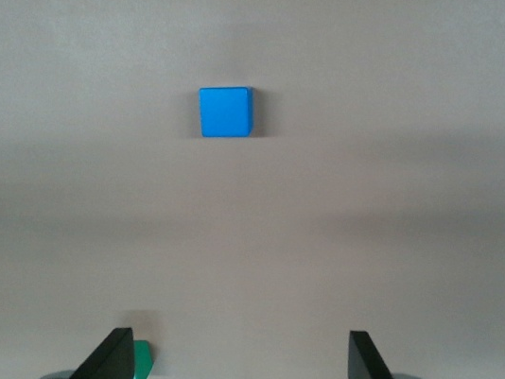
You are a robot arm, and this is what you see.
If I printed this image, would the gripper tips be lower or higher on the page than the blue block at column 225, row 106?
Lower.

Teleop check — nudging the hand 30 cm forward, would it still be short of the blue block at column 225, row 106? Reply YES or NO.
NO.

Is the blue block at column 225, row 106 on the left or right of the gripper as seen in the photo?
Left.

